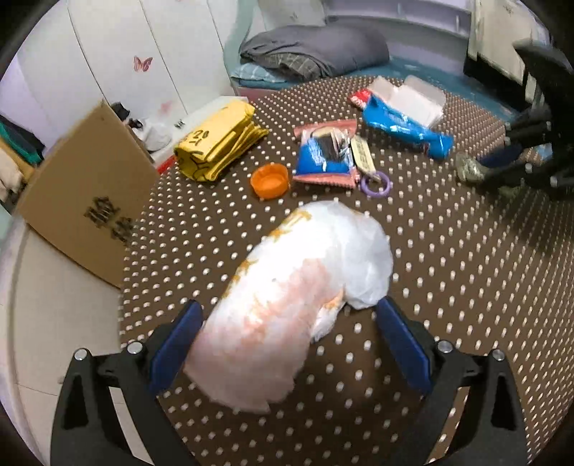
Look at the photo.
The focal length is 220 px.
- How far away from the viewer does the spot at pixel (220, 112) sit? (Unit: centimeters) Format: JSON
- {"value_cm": 19.2}
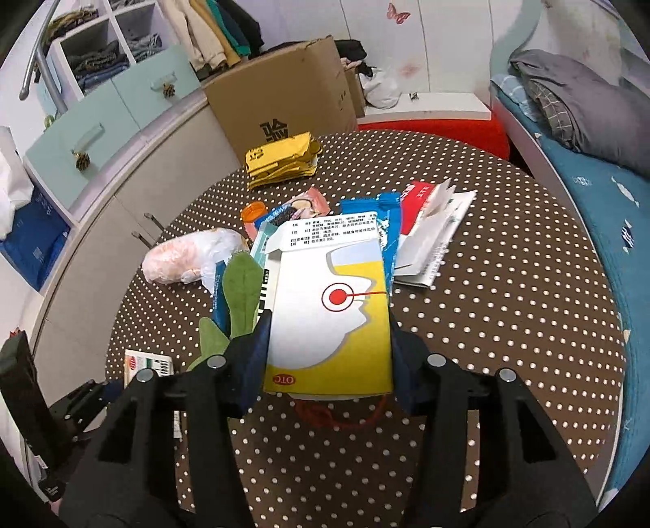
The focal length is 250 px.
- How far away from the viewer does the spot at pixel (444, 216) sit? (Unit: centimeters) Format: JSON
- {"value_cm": 17.7}
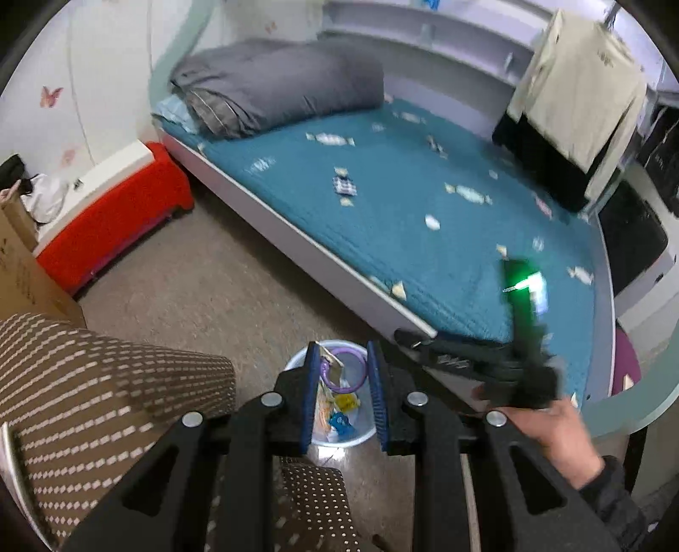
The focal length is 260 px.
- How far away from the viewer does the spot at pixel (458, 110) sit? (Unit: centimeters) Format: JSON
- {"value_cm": 109.1}
